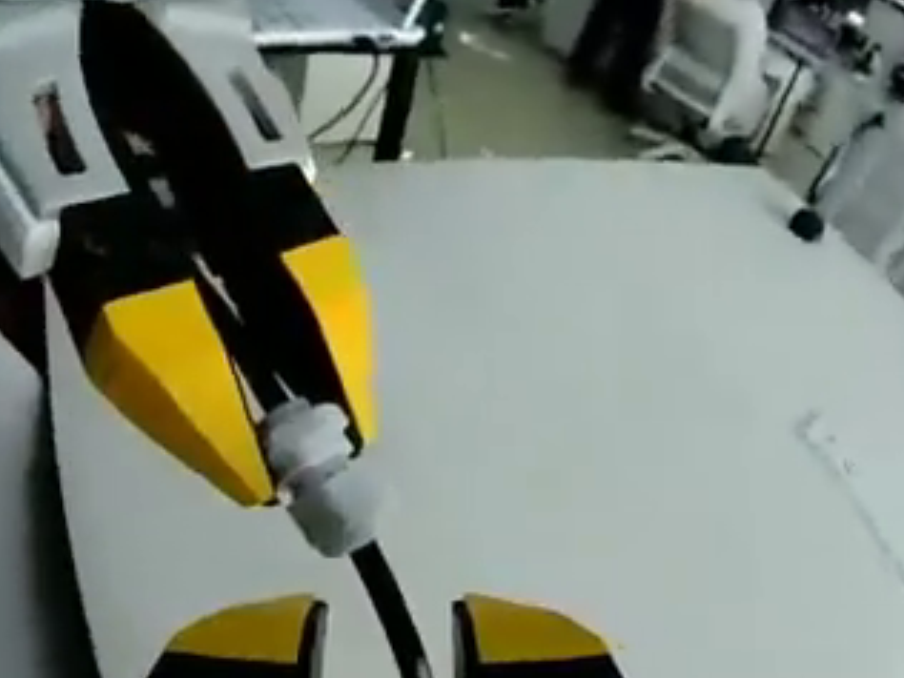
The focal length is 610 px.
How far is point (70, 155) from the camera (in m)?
0.116
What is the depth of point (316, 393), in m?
0.133
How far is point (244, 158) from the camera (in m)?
0.140
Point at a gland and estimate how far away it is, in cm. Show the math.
Pixel: (321, 467)
Endpoints: (284, 403), (357, 549)
Size in pixels = √((357 - 284)² + (549 - 403)²) = 163 px
Real size ≈ 3.3 cm
Distance = focal length × real size / size in pixels = 610 × 3.3 / 163 = 12.3 cm
